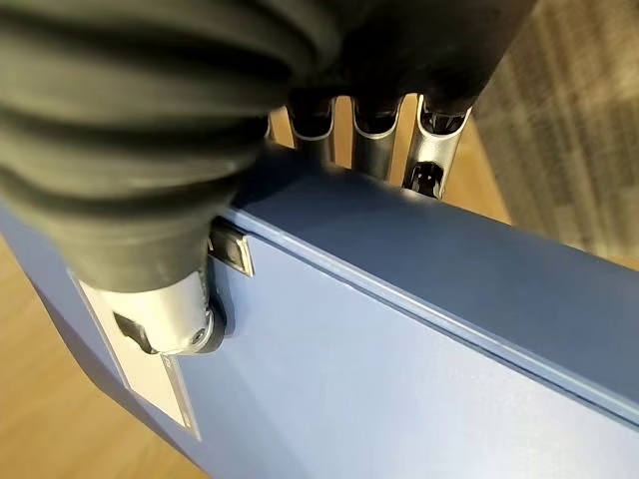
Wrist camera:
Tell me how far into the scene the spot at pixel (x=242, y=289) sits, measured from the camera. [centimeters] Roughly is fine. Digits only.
9
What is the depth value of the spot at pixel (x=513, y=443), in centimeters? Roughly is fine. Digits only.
7
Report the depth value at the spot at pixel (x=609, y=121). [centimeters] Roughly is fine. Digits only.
50
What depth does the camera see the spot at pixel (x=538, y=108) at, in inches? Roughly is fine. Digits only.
21
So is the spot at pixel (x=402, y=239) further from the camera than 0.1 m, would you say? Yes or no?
No.
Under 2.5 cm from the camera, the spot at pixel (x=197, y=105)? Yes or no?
No.
